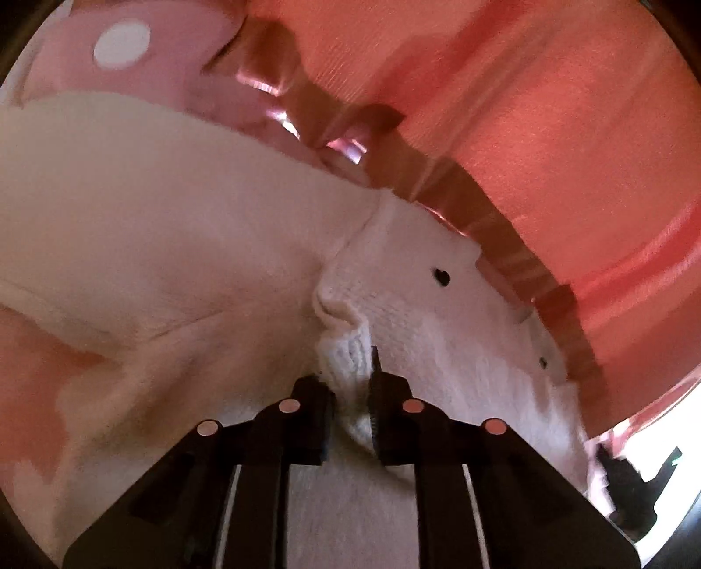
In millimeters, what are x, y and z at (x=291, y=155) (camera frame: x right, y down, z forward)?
(-56, -122, 231)

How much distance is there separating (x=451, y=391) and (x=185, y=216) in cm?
20.3

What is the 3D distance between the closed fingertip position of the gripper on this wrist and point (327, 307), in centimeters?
2.8

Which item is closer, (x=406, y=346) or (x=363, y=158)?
(x=406, y=346)

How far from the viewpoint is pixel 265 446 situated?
0.201 feet

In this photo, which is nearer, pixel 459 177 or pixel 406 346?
pixel 406 346

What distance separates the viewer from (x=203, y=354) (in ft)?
0.337

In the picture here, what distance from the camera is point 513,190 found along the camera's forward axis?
0.229 meters

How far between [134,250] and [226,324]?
0.210 ft

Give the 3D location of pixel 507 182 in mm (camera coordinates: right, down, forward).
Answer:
(157, -103, 226)

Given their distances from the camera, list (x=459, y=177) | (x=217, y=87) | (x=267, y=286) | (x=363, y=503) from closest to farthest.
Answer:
(x=363, y=503)
(x=267, y=286)
(x=217, y=87)
(x=459, y=177)

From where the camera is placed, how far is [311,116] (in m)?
0.221

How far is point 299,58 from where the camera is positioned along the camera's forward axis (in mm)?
170

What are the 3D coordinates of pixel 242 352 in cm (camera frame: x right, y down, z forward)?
(-4.9, 3.1, 11.4)

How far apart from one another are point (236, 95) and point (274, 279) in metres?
0.193

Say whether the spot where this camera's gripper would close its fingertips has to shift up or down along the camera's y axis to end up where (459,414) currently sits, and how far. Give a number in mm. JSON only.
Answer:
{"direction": "down", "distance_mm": 53}

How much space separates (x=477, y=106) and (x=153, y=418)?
29.3 cm

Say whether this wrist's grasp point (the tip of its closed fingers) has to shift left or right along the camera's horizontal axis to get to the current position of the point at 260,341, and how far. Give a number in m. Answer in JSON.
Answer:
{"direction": "left", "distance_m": 0.043}

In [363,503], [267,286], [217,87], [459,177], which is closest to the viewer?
[363,503]

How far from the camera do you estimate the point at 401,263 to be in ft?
0.693

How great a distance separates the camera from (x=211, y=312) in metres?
0.116

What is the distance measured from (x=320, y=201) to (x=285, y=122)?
12.2cm

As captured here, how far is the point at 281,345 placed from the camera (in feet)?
0.419

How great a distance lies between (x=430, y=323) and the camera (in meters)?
0.192

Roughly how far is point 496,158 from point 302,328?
0.755 ft

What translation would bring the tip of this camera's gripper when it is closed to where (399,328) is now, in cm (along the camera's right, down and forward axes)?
(3.2, -0.6, 4.3)

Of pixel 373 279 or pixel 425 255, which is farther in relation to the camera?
pixel 425 255
